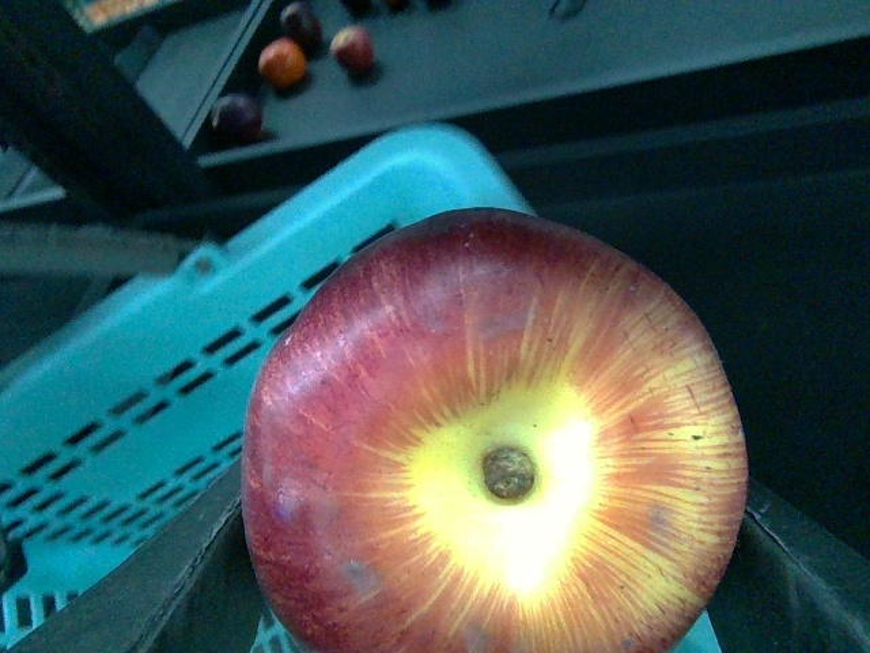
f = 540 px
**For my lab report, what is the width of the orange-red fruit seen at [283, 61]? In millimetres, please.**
83

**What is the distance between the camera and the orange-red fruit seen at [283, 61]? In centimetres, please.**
95.7

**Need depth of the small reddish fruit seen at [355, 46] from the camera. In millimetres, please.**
902

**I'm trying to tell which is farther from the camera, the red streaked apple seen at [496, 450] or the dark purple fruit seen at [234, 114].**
dark purple fruit

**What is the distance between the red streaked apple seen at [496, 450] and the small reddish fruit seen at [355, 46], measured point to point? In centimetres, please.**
98.1

